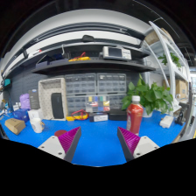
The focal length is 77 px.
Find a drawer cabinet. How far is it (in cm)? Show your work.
Pixel: (95, 90)
Edge pixels: (80, 73), (80, 95)
Apparent size = 95 - 73 = 22 px
Real size ~ 18.4 cm
Distance from the camera = focal length * real size / apparent size = 77 * 18.4 / 22 = 64.4 cm
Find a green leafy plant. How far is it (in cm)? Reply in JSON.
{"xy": [156, 95], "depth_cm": 33.6}
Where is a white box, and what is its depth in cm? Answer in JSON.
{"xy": [100, 116], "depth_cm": 56.5}
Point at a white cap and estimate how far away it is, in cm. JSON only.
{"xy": [136, 99], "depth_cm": 26.6}
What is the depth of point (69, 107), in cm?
66.2
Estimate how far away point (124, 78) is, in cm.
67.4
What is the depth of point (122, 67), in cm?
68.8
